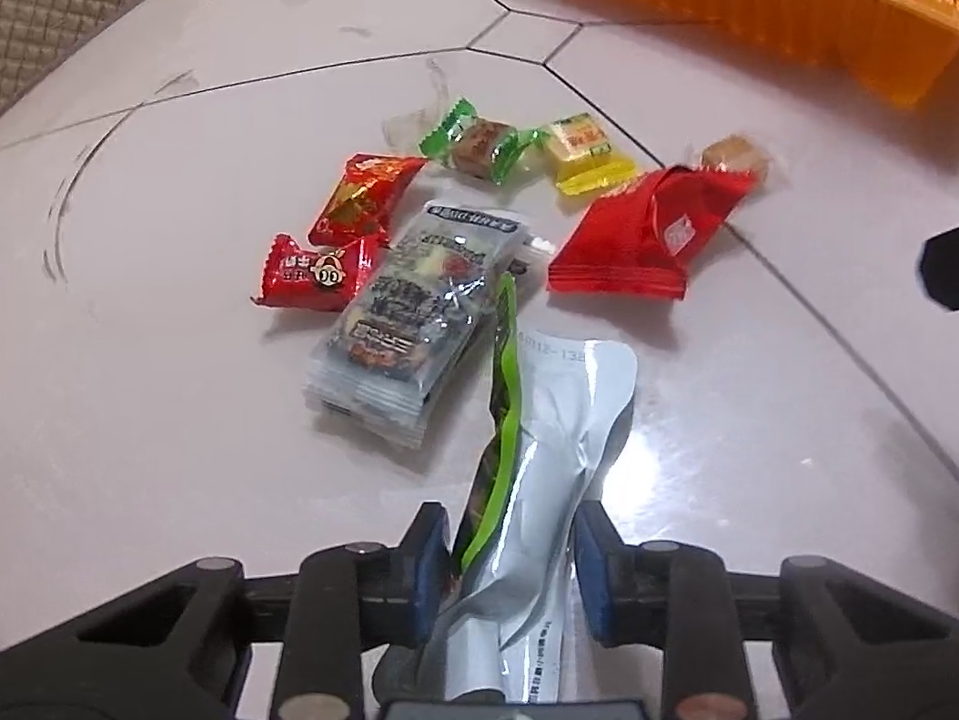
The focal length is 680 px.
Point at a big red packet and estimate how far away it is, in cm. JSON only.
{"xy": [641, 230], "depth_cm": 20.0}
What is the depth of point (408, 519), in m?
0.189
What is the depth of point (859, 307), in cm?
21.3
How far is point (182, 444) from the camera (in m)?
0.210
